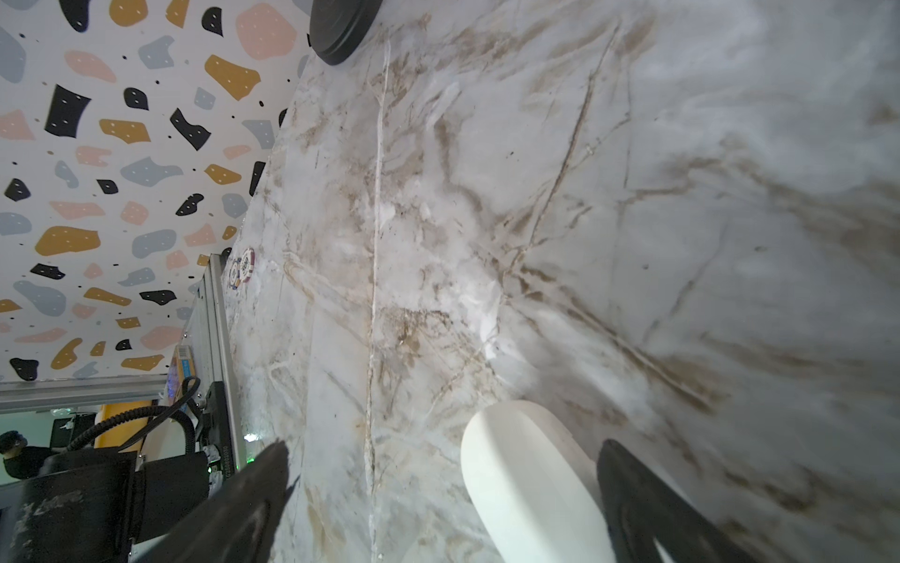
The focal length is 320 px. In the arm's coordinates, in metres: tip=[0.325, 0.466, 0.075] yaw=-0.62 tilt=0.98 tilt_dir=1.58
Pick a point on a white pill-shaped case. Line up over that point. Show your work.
White pill-shaped case: at (525, 488)
Going straight down, the gripper lands at: (490, 446)
Error right in the picture ≈ 0.013 m
Error up in the picture ≈ -0.011 m
Picture right, in the arm's axes = (cos(yaw), sin(yaw)) = (cos(-0.62), sin(-0.62)) = (0.814, -0.581)
Picture up, in the arm's axes = (-sin(yaw), cos(yaw)) = (0.581, 0.814)
Move = error right × picture right + error up × picture up = 0.013 × (0.814, -0.581) + (-0.011) × (0.581, 0.814) = (0.004, -0.017) m
Target = tip + move = (0.325, 0.466) + (0.004, -0.017) = (0.329, 0.449) m
Length of the move = √(0.004² + (-0.017)²) = 0.017 m
Lined up before the move (within 0.02 m)? 0.017 < 0.02, so yes
